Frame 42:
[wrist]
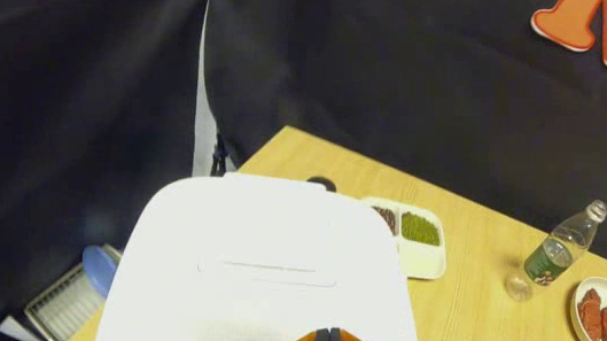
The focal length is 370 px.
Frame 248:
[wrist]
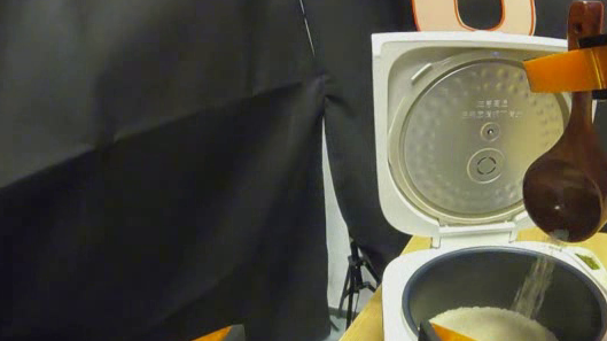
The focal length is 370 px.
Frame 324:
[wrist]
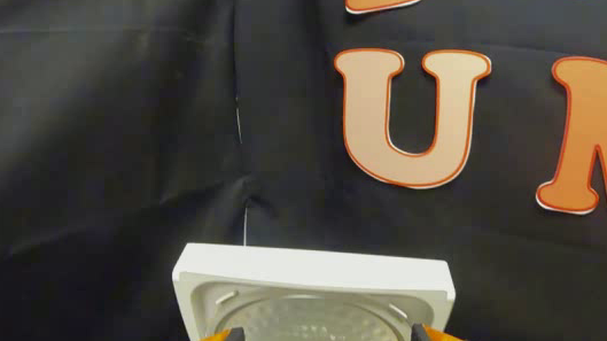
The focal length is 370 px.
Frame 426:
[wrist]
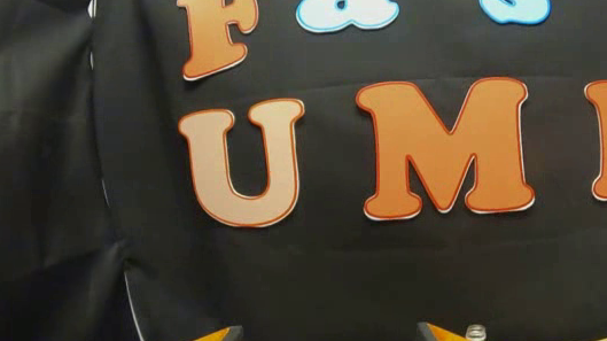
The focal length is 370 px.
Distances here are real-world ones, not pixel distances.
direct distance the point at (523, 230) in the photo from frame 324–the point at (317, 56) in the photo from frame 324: 66.7 centimetres
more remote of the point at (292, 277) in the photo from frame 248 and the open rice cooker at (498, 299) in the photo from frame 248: the point at (292, 277) in the photo from frame 248
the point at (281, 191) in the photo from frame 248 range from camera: 92.7 centimetres
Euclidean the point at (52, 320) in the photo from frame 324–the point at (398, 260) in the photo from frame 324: 65.6 centimetres
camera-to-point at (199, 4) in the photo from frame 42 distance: 82.8 centimetres
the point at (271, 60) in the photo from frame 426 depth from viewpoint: 86.1 centimetres
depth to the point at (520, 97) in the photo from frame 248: 31.9 centimetres
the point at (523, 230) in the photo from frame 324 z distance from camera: 61.0 centimetres
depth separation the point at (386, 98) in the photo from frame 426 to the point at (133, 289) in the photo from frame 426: 23.1 centimetres
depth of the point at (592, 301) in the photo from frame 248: 25.7 centimetres
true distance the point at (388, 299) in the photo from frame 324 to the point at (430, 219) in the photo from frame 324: 49.4 centimetres
